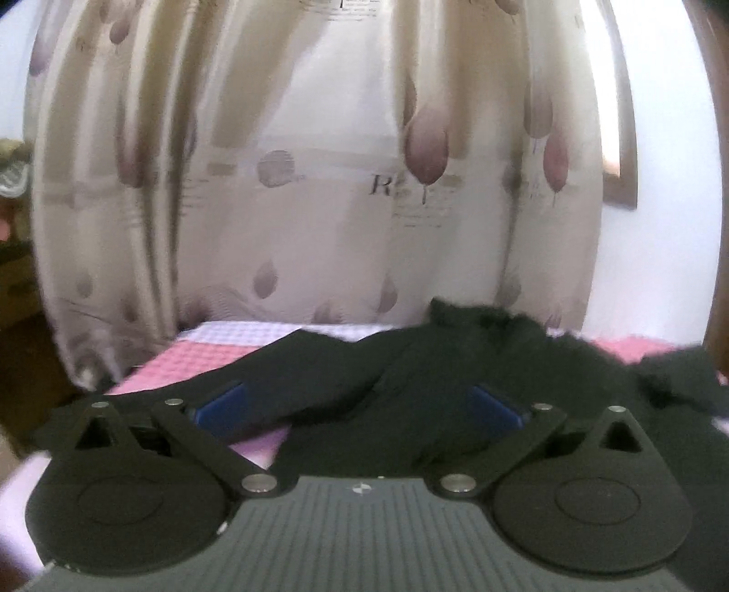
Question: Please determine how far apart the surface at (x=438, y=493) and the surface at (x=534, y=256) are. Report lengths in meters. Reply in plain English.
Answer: A string stretched from the surface at (x=438, y=493) to the surface at (x=534, y=256) would measure 0.654 metres.

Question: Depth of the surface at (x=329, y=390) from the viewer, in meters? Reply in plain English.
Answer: The surface at (x=329, y=390) lies at roughly 0.383 metres from the camera.

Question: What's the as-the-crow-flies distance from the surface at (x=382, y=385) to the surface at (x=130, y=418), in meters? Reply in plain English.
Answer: The Euclidean distance from the surface at (x=382, y=385) to the surface at (x=130, y=418) measures 0.353 metres.

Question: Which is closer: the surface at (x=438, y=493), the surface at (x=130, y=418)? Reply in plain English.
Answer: From the camera's viewpoint, the closer of the surface at (x=438, y=493) and the surface at (x=130, y=418) is the surface at (x=438, y=493).

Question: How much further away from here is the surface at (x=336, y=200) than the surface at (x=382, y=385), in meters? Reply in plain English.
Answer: The extra depth of the surface at (x=336, y=200) over the surface at (x=382, y=385) is 0.227 metres.

